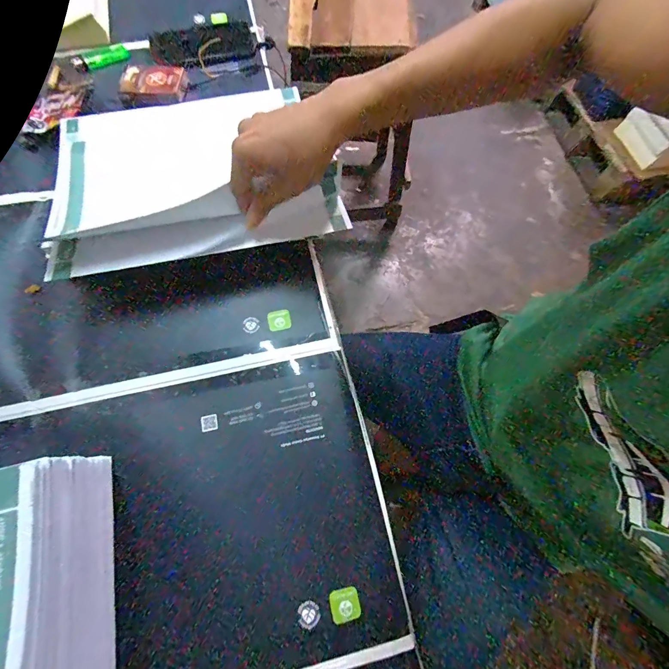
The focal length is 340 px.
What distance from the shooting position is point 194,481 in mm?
336

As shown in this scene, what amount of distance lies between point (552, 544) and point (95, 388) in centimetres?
49.4

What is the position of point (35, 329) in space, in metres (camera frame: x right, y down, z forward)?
(-0.347, -0.006, 0.393)

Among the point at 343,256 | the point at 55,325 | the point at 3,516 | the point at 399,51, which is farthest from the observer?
the point at 343,256

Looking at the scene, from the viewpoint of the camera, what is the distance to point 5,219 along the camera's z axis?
433 mm

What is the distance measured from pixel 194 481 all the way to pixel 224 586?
0.096 metres

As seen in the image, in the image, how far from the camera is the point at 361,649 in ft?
0.962

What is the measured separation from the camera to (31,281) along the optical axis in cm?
41.2

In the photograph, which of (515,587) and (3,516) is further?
(515,587)

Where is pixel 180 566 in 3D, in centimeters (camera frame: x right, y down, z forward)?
(-14.0, 21.1, 30.8)

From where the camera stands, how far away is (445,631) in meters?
0.299

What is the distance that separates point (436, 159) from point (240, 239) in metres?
1.363

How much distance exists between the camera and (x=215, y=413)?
0.358 meters

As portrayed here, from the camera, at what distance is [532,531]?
13.57 inches

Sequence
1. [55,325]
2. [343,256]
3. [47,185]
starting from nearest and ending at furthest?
[55,325], [47,185], [343,256]

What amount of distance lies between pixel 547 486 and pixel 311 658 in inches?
11.26

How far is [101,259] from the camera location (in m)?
0.341

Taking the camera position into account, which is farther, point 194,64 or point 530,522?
point 194,64

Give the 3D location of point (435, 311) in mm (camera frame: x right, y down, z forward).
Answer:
(377, -88, 1269)

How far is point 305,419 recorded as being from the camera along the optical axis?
0.354 metres

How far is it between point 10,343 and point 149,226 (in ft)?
0.734

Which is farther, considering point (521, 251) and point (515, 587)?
point (521, 251)

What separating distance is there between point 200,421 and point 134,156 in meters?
0.364
